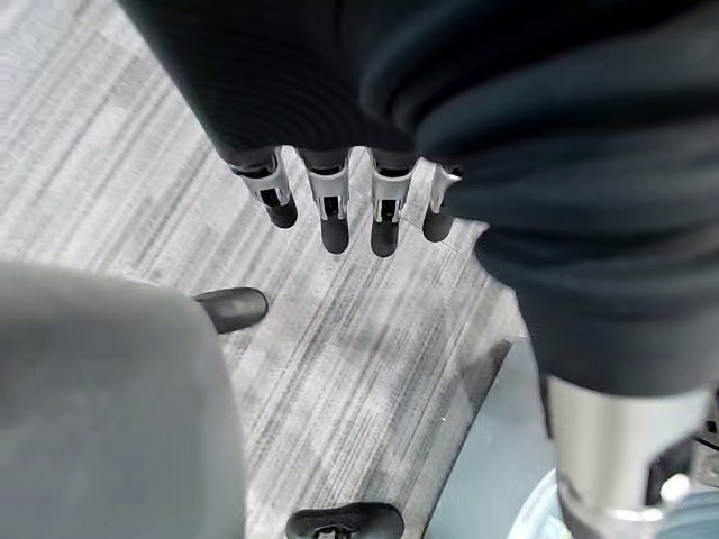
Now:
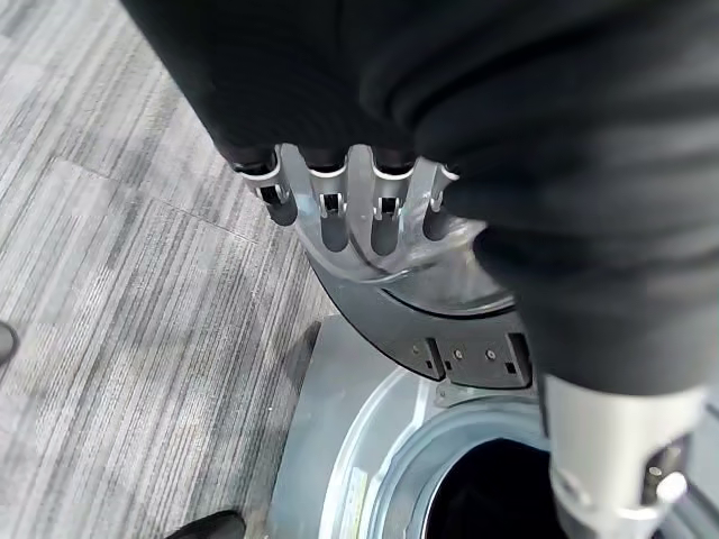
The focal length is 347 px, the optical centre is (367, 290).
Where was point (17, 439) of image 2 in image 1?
[253, 385]
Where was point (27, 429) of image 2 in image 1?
[261, 379]
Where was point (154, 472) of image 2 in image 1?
[339, 444]
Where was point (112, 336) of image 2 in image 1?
[329, 318]
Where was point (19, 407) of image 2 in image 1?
[259, 360]
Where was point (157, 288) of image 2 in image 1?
[367, 282]
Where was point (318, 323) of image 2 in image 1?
[507, 343]
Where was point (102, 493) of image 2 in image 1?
[299, 448]
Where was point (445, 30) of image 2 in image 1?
on the gripper
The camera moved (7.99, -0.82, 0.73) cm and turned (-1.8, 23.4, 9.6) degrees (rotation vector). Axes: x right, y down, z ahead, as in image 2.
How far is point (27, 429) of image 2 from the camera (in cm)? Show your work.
Same point in image 1: (261, 379)
Lens distortion: small
Without the rotation = (261, 379) rotated by (1.8, -23.4, -9.6) degrees = (97, 421)
Shift in x = 97 − 27 = 70 px
Pixels from centre = 97 − 367 = -270 px
Depth = (focal length × move right − pixels from centre × move ahead) ÷ shift = (347 × 7.99 − (-270) × 0.73) ÷ 70 = (2772.53 − (-197.1)) ÷ 70 = 2969.63 ÷ 70 = 42.4 cm
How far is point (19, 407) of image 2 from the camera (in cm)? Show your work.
Same point in image 1: (259, 360)
Lens distortion: small
Without the rotation = (259, 360) rotated by (1.8, -23.4, -9.6) degrees = (89, 399)
Shift in x = 89 − 19 = 70 px
Pixels from centre = 89 − 367 = -278 px
Depth = (focal length × move right − pixels from centre × move ahead) ÷ shift = (347 × 7.99 − (-278) × 0.73) ÷ 70 = (2772.53 − (-202.94)) ÷ 70 = 2975.47 ÷ 70 = 42.5 cm
